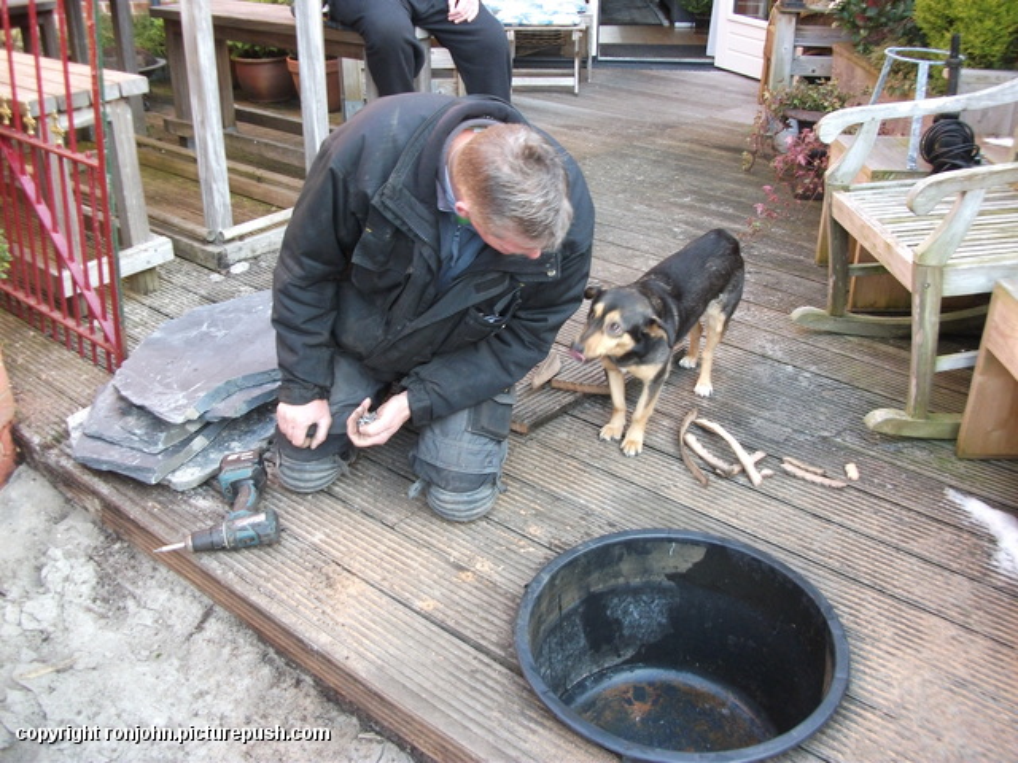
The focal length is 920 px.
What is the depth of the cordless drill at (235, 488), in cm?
254.3
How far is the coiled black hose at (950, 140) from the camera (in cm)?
367.6
